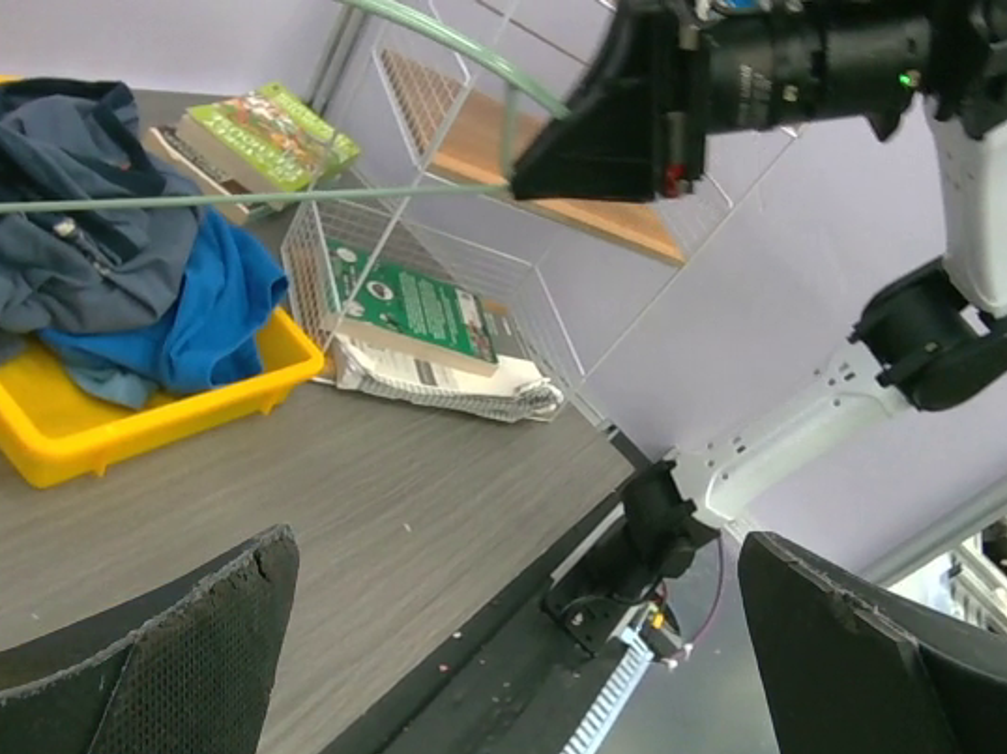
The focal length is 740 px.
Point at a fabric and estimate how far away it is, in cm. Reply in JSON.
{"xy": [197, 347], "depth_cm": 55.4}
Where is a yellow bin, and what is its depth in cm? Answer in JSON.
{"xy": [30, 393], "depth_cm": 52.1}
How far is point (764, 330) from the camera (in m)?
0.896
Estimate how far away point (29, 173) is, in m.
0.490
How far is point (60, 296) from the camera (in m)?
0.510
